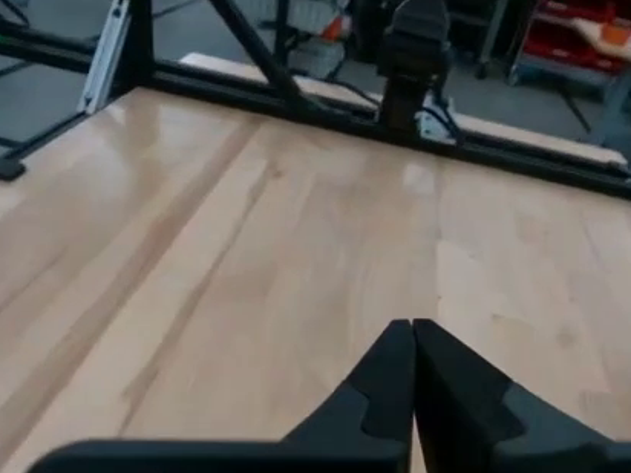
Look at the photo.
The depth of the spot at (570, 227) is 22 inches.
The spot at (582, 112) has a depth from the camera of 148 inches.
Taking depth into account, the spot at (238, 193) and the spot at (343, 297) are 7 inches apart.
Looking through the camera, the spot at (474, 290) is about 17 inches away.
The 3D distance between the spot at (474, 290) and the spot at (201, 277) comes to 9 inches.
